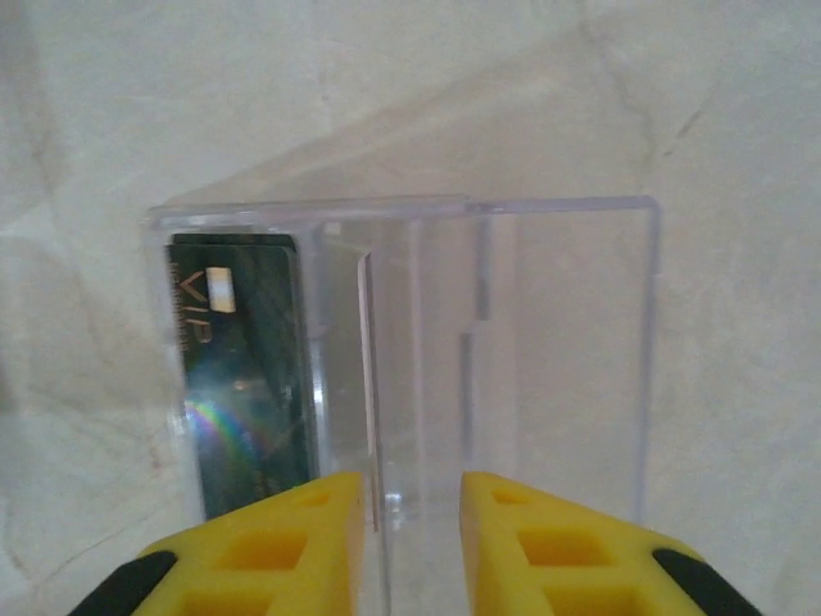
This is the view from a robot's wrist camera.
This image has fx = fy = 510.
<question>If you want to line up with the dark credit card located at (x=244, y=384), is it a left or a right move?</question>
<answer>Left!</answer>
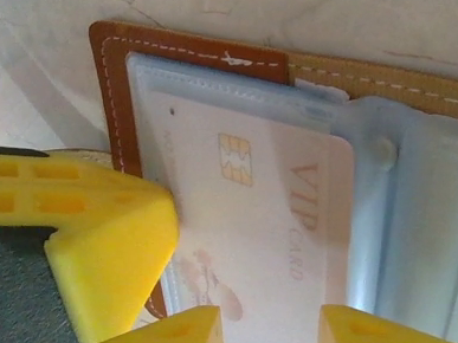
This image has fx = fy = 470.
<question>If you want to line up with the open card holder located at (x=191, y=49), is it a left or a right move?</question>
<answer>Left!</answer>
